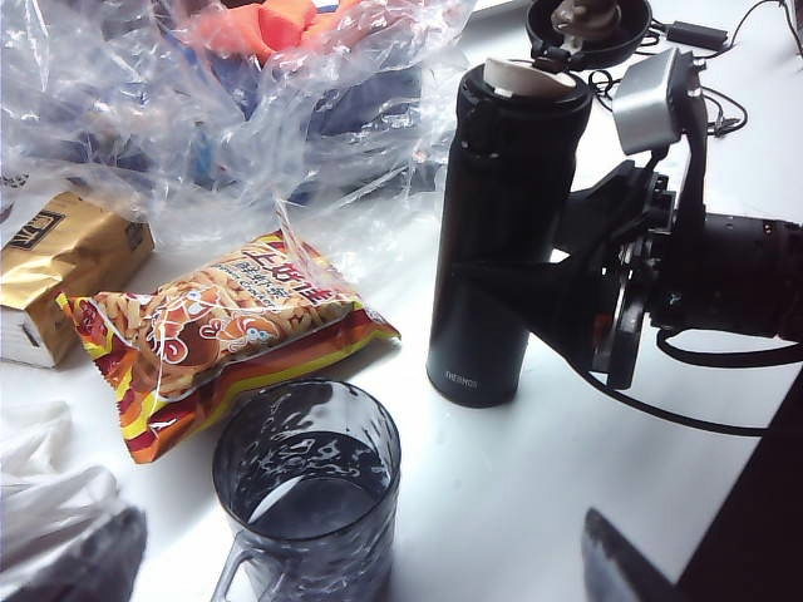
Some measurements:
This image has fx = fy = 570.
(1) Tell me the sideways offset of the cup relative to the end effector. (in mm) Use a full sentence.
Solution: The side offset from the fingertips to the cup works out to 47 millimetres left.
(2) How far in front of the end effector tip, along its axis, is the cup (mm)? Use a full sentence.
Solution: In the gripper's forward direction, the gap from the tips to the cup measures 150 millimetres.
